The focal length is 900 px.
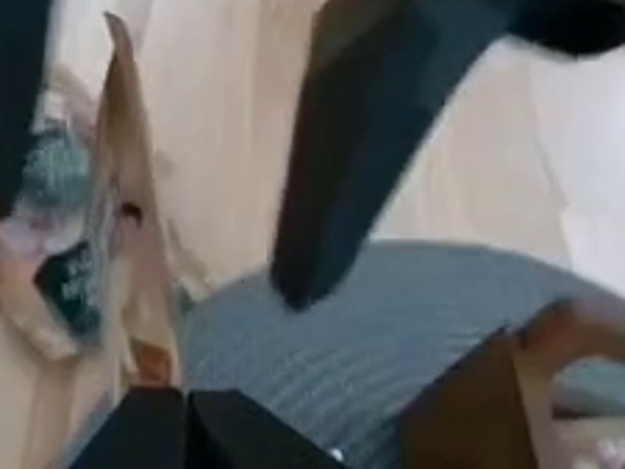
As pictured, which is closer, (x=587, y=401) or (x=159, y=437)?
(x=159, y=437)

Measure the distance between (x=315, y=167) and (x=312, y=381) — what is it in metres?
0.130

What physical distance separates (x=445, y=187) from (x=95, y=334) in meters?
0.182

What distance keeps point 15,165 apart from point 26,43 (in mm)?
18

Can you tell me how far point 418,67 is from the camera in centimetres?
14.7

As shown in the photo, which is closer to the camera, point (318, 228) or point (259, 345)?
point (318, 228)

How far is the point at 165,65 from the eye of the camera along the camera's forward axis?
333 millimetres

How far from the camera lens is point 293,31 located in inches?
15.56

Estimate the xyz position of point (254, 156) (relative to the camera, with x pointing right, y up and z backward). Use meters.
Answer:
(-0.022, 0.028, -0.327)

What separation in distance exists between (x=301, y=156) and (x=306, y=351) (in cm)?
12.8

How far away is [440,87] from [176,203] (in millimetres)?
155

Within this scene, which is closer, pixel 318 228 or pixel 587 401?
pixel 318 228

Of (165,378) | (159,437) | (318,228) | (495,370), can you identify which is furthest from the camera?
(495,370)

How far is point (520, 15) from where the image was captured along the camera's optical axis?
152mm

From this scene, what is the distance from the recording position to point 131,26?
1.114 ft

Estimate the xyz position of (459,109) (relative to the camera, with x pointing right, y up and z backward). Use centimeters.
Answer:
(6.1, 5.5, -42.3)

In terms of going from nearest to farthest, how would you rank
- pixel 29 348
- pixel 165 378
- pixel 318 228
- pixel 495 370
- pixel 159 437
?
pixel 159 437, pixel 165 378, pixel 318 228, pixel 29 348, pixel 495 370

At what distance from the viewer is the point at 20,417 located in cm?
21.2

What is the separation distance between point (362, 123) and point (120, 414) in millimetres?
69

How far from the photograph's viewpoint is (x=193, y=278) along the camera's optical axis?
27.2 centimetres

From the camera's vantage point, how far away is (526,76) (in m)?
0.476

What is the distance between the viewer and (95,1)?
337mm

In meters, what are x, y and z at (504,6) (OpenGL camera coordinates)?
(0.028, 0.035, -0.150)
